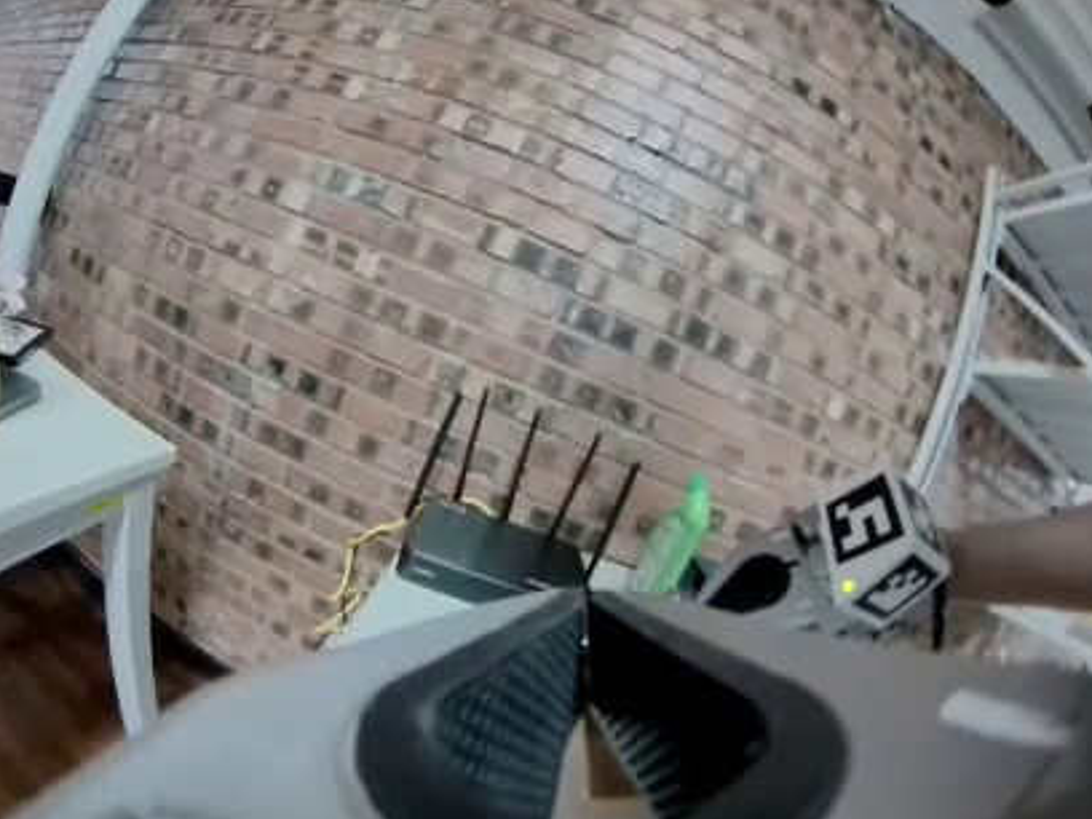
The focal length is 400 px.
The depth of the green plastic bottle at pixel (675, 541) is 0.554 m.
